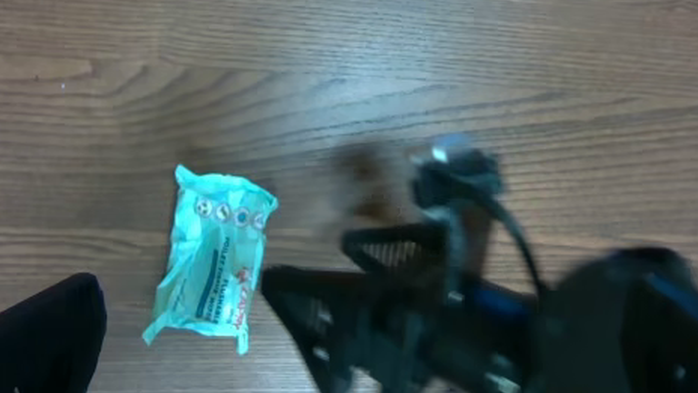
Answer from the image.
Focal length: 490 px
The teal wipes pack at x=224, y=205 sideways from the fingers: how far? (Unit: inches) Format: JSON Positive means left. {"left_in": 3.7}
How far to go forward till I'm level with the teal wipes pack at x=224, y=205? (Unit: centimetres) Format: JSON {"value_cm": 22.0}
